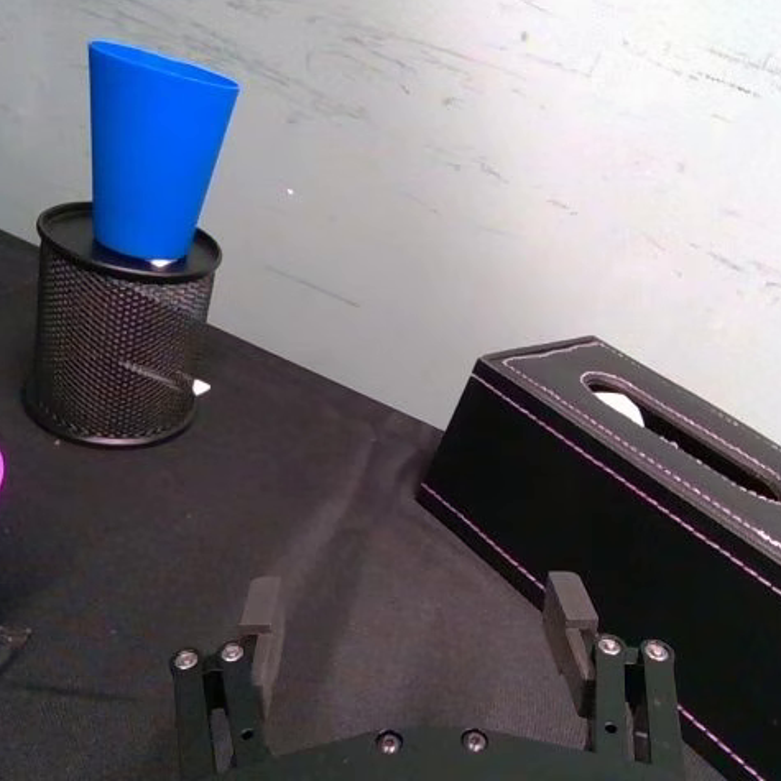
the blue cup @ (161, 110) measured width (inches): 2.0
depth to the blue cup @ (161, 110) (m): 0.259
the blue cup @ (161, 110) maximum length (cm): 9.2
